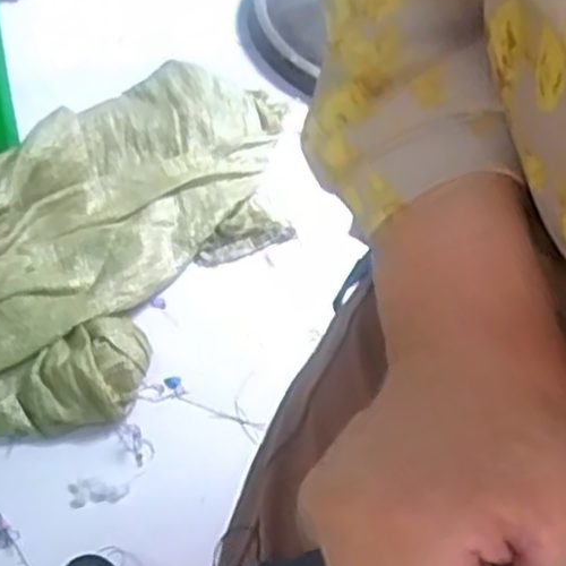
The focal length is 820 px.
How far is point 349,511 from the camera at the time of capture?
215 millimetres

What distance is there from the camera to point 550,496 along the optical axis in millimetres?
210

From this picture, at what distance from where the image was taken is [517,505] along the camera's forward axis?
0.208 metres

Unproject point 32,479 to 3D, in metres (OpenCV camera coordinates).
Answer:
(-0.249, 0.195, 0.775)

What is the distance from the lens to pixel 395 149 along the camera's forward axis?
0.290 m

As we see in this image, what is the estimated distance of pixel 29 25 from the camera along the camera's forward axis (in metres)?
1.283

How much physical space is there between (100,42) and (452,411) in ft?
4.018

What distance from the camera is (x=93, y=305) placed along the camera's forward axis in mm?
868

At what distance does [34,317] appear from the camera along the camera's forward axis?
84.8 centimetres

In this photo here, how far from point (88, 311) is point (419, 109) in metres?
0.632

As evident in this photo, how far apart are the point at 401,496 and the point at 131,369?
0.660 metres

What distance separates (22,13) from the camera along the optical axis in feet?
4.224

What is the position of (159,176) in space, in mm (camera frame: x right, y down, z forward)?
(-158, -130, 1048)

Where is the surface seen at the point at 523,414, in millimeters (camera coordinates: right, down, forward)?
(63, 36, 222)

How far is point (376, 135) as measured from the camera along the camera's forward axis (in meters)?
0.297

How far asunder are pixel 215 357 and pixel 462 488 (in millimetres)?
712
